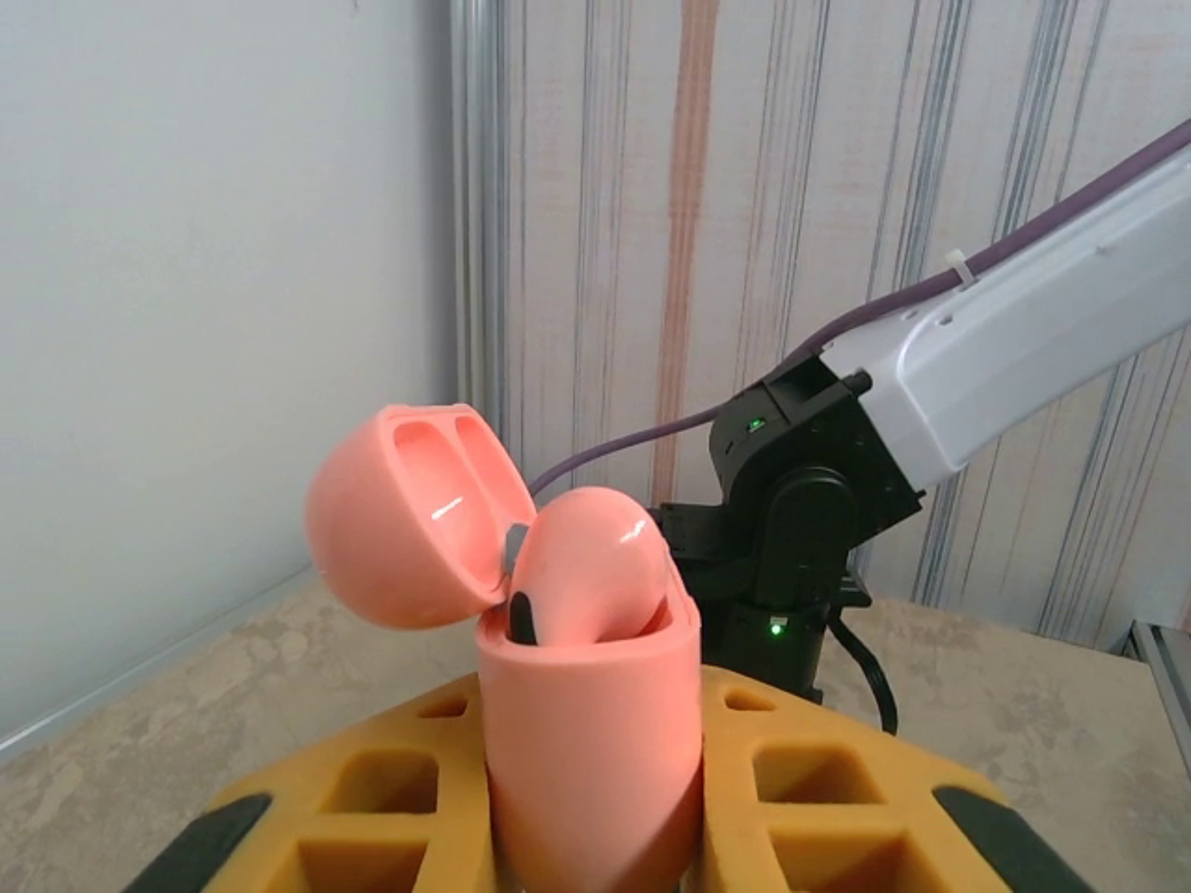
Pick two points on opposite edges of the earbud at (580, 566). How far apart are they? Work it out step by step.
True span ≈ 1.6 cm
Edge pixels: (514, 566), (669, 566)
Apparent span = 669 − 514 = 155 px
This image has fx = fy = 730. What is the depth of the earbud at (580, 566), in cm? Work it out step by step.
Depth = focal length × true span / apparent span = 730 × 1.6 / 155 = 7.5 cm
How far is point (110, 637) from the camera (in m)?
0.624
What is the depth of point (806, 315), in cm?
72.6
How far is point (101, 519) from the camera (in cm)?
59.6
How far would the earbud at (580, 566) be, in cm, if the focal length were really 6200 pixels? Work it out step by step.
Depth = focal length × true span / apparent span = 6200 × 1.6 / 155 = 64.0 cm
